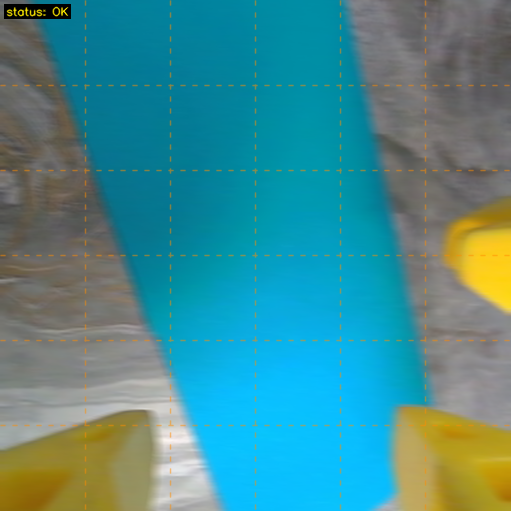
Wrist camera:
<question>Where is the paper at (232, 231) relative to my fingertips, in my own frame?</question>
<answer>Left: 12 mm, up: 8 mm, forward: 74 mm</answer>
